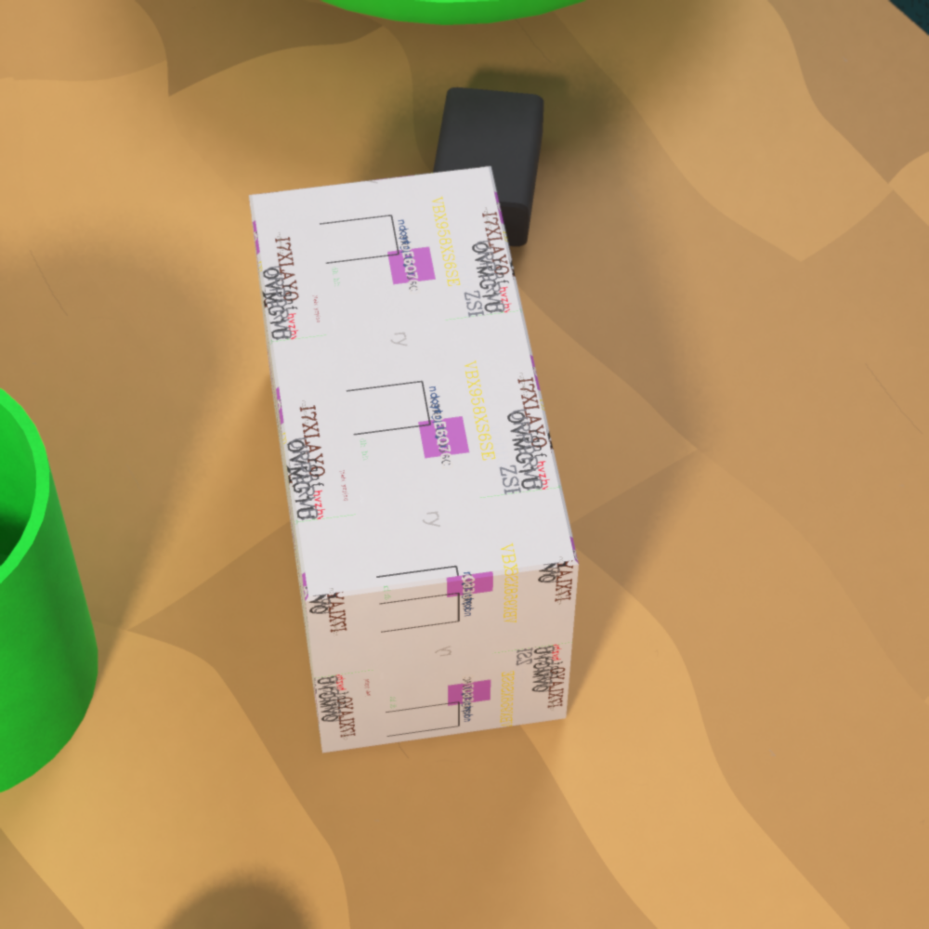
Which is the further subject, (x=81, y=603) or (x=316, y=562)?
(x=81, y=603)

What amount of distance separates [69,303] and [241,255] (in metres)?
0.052

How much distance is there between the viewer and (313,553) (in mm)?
517

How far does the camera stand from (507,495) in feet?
1.726

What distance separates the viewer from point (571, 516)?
614 millimetres

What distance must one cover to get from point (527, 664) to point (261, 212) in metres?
0.133

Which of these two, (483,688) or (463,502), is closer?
(463,502)

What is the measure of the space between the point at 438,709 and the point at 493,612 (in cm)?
4.6

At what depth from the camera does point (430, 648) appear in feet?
1.765

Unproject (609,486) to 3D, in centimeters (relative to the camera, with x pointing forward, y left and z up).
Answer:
(62.0, -4.0, -0.6)

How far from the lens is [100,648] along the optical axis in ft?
1.939

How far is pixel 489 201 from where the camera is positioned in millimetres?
576

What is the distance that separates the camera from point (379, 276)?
1.846ft

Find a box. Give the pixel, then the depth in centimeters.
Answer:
[414, 460], 53.2 centimeters

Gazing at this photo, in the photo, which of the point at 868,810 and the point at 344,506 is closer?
the point at 344,506

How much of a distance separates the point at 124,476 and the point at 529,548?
0.495 ft

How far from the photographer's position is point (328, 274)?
563 millimetres

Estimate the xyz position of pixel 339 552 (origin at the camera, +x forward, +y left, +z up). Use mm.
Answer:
(517, 29, -20)
